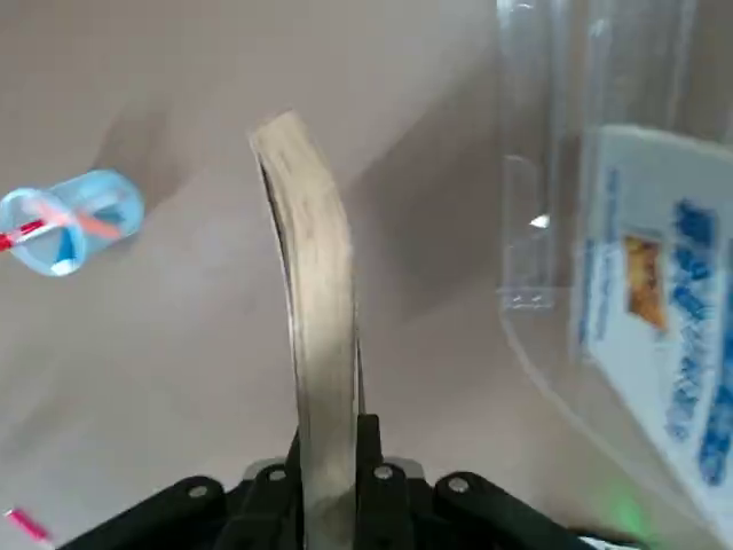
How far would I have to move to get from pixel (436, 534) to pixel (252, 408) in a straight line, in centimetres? My estimate is 57.6 cm.
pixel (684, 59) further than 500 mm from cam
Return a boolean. False
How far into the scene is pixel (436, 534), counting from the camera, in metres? Approximately 0.100 m.
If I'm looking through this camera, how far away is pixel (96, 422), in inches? It's roughly 29.0 in from the lens.
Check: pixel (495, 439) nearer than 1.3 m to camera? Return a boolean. True
